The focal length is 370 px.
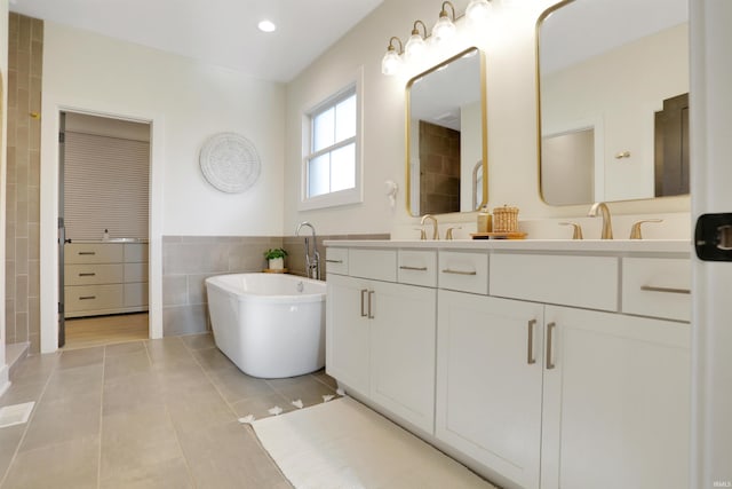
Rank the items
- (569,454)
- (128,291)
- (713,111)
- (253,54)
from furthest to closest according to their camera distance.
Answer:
1. (128,291)
2. (253,54)
3. (569,454)
4. (713,111)

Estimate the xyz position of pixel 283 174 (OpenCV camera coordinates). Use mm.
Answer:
(-942, -792, 4180)

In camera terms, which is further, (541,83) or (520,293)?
(541,83)

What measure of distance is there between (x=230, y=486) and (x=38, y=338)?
267 centimetres

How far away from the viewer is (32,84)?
294cm

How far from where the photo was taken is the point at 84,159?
4.81 m

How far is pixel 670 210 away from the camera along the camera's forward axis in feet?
4.32

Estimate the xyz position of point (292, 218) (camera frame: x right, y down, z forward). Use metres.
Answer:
(-0.80, -0.29, 3.99)

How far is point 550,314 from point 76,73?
397cm

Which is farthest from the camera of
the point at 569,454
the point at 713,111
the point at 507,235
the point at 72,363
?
the point at 72,363

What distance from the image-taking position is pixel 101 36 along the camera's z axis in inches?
126

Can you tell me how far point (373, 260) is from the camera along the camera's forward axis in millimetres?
1877

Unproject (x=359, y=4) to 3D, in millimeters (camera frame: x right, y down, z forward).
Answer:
(-47, -1796, 2752)

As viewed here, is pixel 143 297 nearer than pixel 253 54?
No

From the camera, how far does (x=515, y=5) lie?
70.1 inches

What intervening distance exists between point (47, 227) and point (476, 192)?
10.9 feet

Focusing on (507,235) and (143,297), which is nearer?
(507,235)

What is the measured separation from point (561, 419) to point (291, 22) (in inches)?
127

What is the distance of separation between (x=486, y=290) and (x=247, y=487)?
3.75 feet

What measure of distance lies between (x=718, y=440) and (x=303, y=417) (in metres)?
1.77

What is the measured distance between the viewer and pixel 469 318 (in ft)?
4.46

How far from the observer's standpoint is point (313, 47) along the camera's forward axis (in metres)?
3.38

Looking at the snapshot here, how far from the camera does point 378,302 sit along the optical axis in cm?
183
